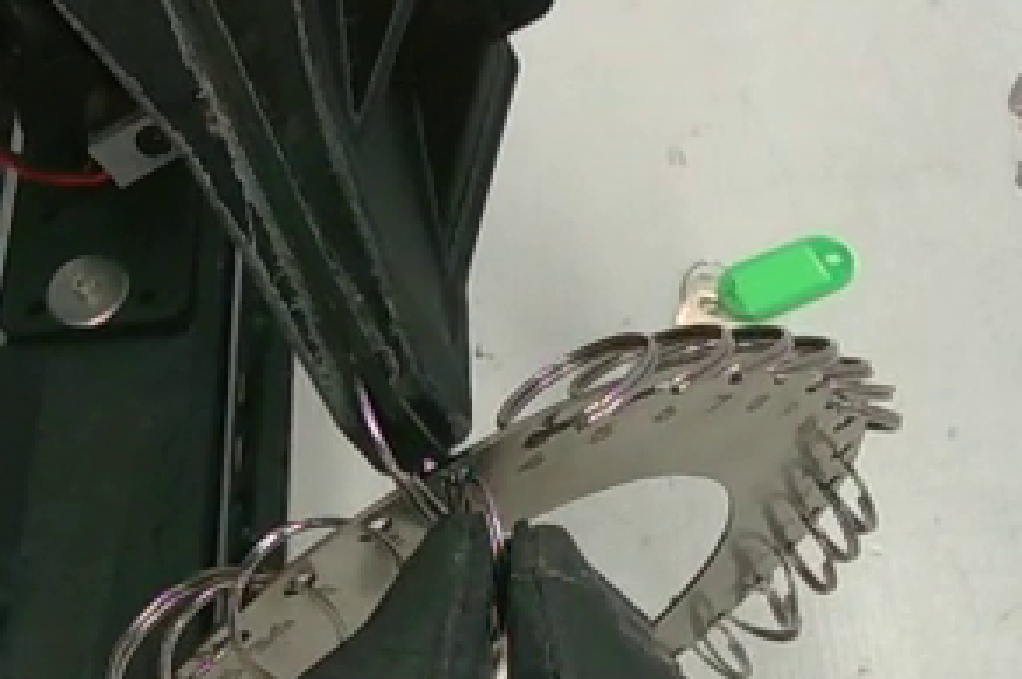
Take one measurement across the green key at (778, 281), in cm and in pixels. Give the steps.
True span ≈ 4.8 cm
Edges: (719, 304), (850, 254)
Apparent span = sqrt((850 - 719)^2 + (304 - 254)^2) = 140 px
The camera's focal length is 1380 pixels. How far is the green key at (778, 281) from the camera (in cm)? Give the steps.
Depth = focal length * true span / apparent span = 1380 * 4.8 / 140 = 47.3 cm
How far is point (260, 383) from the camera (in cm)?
47.1
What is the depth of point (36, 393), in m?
0.472
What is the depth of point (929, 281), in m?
0.463
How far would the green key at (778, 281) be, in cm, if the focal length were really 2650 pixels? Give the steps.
Depth = focal length * true span / apparent span = 2650 * 4.8 / 140 = 90.9 cm
